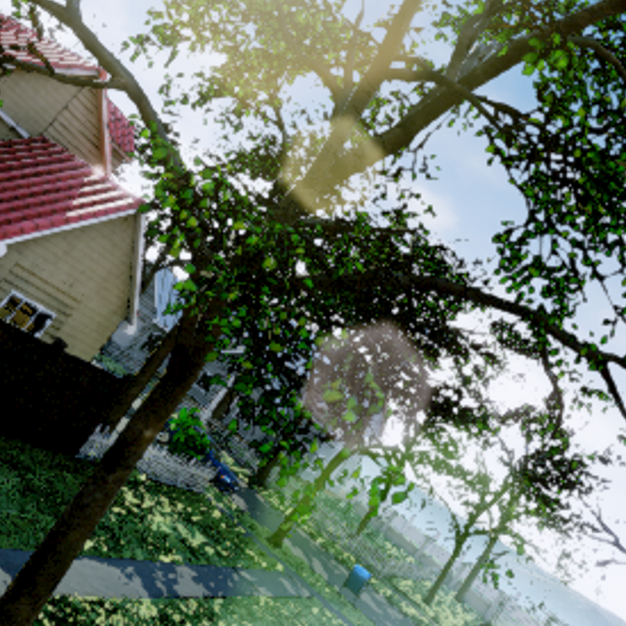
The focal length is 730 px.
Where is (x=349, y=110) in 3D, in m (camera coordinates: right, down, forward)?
(0.46, -2.52, 8.80)

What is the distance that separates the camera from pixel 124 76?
7795 mm

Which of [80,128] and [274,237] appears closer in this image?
[274,237]

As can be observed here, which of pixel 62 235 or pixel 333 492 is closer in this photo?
pixel 62 235

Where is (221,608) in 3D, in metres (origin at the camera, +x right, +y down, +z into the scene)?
(-2.00, 6.58, 17.04)

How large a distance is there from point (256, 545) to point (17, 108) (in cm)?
1611

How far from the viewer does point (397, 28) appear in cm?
815

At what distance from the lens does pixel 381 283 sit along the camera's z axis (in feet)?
27.7

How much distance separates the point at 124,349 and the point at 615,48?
138 ft

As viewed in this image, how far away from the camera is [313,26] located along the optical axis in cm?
1029

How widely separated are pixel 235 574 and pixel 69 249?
10132 millimetres

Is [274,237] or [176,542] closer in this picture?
[274,237]

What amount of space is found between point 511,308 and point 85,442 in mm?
13762

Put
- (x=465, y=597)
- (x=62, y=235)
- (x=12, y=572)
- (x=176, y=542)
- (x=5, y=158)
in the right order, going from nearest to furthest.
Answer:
(x=12, y=572), (x=176, y=542), (x=62, y=235), (x=5, y=158), (x=465, y=597)

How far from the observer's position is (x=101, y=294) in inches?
907

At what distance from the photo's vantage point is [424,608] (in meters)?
38.8

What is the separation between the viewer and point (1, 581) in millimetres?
11363

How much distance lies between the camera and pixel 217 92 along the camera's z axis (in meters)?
10.3

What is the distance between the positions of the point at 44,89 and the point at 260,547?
16.9 meters

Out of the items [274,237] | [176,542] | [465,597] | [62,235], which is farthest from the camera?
[465,597]

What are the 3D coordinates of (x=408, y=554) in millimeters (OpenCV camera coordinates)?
(7753, 18919, 59079)

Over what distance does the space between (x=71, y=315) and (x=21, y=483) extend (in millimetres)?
8213

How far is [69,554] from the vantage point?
893cm
